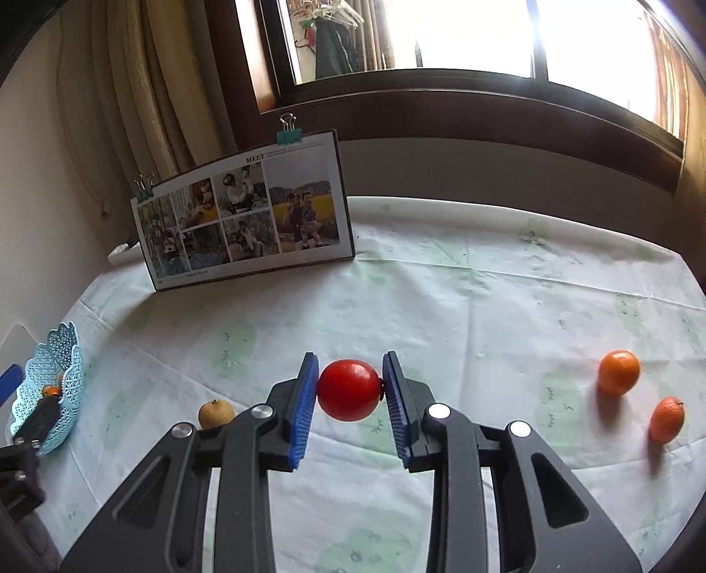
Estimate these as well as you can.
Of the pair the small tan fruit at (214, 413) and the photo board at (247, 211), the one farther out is the photo board.
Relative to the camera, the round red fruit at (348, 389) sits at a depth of 0.107 metres.
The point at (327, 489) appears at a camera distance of 0.132 metres.
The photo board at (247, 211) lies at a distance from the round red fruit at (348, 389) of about 0.244 metres.
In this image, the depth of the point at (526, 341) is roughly 0.183 metres.
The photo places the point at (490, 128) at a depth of 0.449 metres.
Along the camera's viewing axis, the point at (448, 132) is 0.493 metres out.
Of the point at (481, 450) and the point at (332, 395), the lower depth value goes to the point at (481, 450).
